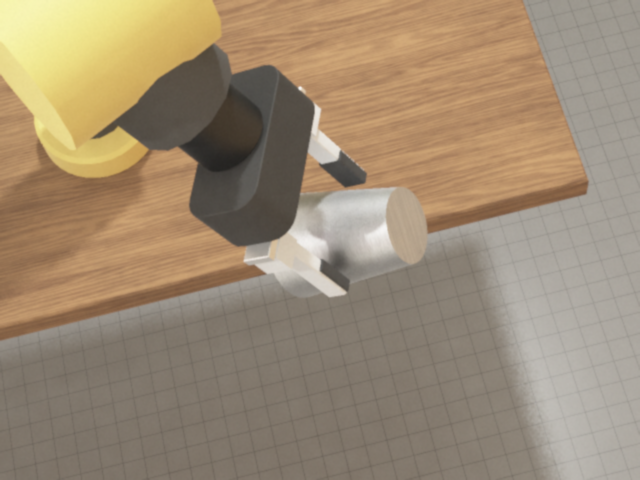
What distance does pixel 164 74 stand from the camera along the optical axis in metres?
0.683

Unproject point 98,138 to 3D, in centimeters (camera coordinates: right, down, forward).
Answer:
(-20.9, -9.6, 128.1)

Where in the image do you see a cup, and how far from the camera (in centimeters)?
(357, 233), 81.6 centimeters

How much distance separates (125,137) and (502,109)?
0.358 metres

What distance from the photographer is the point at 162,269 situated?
1.254 metres

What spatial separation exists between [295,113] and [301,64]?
0.568 meters

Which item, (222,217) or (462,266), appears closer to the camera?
(222,217)

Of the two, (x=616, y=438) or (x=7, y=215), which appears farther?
(x=616, y=438)

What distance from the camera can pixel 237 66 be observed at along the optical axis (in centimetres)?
134.2

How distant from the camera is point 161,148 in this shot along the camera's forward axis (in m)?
0.721

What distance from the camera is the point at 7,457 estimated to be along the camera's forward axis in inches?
82.57

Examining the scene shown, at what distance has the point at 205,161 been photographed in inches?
29.43

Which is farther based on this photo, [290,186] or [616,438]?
[616,438]

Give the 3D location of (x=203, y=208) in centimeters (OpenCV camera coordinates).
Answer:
(-6.5, -1.7, 75.4)

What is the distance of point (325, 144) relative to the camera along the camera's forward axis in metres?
0.829

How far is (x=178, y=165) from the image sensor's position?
130.0 cm

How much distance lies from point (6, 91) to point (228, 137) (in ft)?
2.234

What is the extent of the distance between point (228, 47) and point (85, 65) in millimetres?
717
